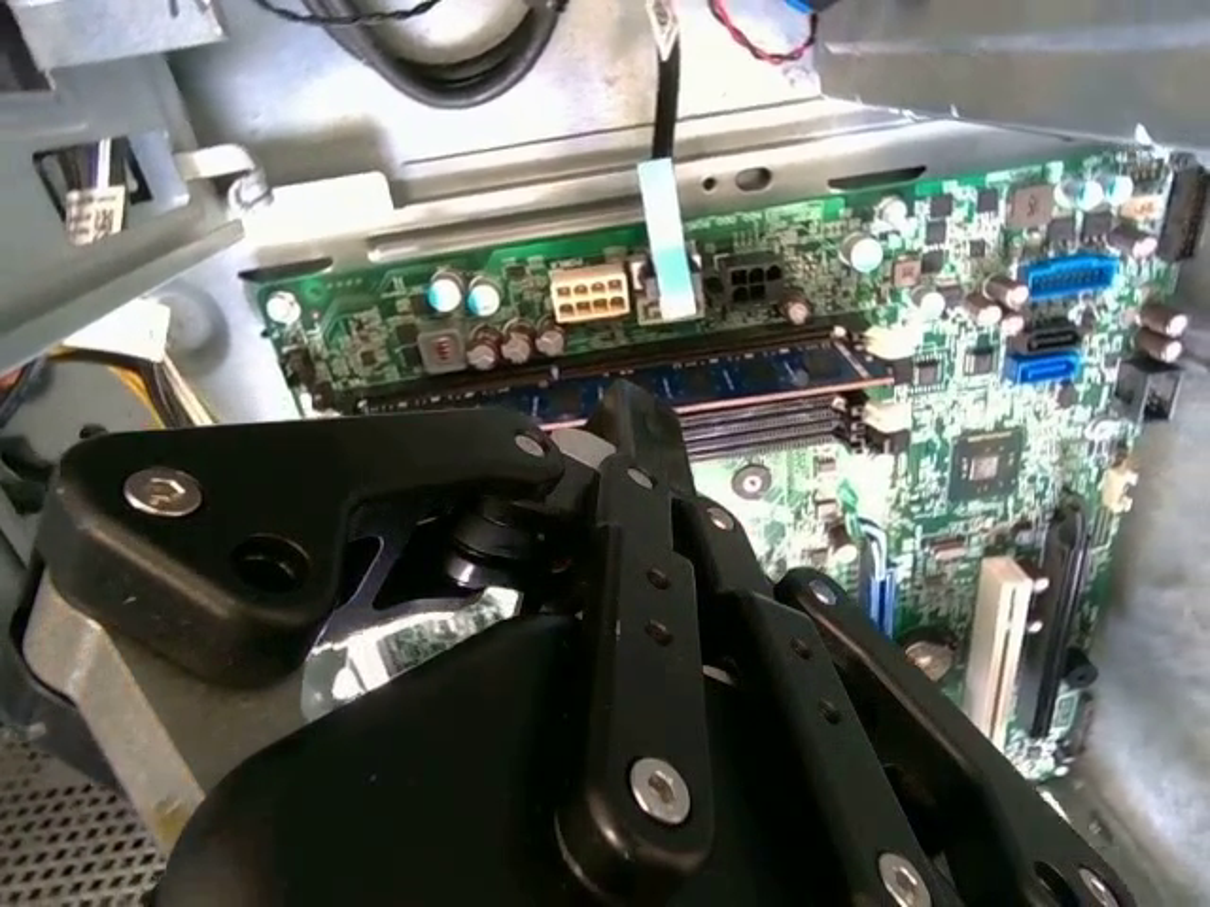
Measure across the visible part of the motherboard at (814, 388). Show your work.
Real size ≈ 23.4 cm
Opposite edges: (367, 267), (1137, 476)
Apparent size = √((1137 - 367)² + (476 - 267)²) = 798 px
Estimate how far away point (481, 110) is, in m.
0.187
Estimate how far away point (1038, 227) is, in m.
0.194
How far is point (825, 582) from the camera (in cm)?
12.1
